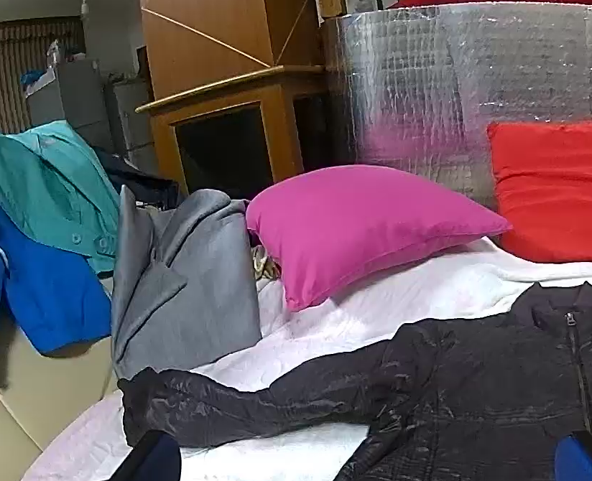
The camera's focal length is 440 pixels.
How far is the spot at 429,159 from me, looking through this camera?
It's about 114.3 centimetres away.
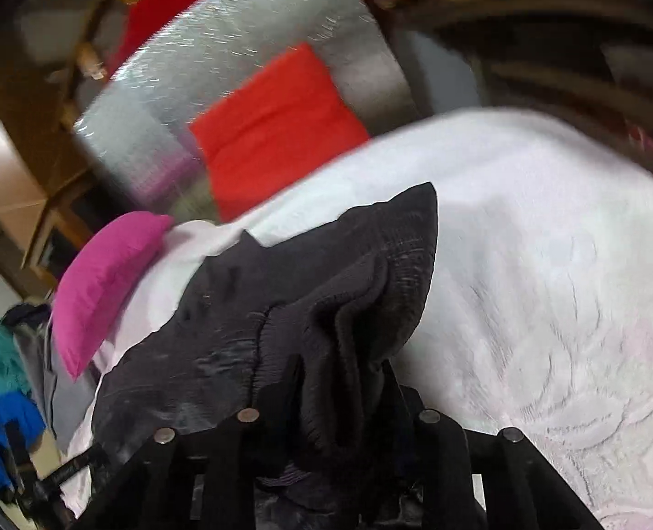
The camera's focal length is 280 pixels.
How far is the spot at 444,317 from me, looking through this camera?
It's about 18.5 centimetres away.
